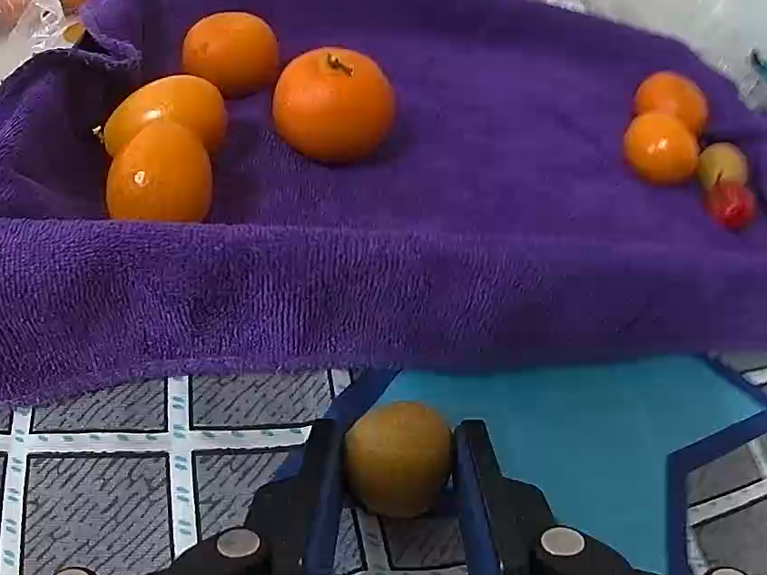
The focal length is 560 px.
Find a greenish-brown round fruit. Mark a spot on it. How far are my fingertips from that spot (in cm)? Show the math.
Where the fingertips would meet: pixel (395, 439), depth ~ 13.1 cm
Greenish-brown round fruit: pixel (398, 456), depth ~ 11.0 cm
Ahead = object depth - fingertip depth = 11.0 - 13.1 = -2.1 cm
Right of the fingertips ~ 0.1 cm
Down from the fingertips ~ -0.2 cm
Straight-line distance = sqrt(ahead**2 + right**2 + down**2) = sqrt((-2.1)**2 + 0.1**2 + (-0.2)**2) = 2.1 cm
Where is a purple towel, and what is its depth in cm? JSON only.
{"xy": [408, 281], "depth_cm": 12.8}
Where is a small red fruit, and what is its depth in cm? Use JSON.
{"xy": [729, 207], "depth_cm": 20.7}
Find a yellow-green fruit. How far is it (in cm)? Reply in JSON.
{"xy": [720, 162], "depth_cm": 22.3}
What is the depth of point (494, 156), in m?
0.215
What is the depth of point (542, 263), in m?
0.132
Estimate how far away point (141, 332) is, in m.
0.120
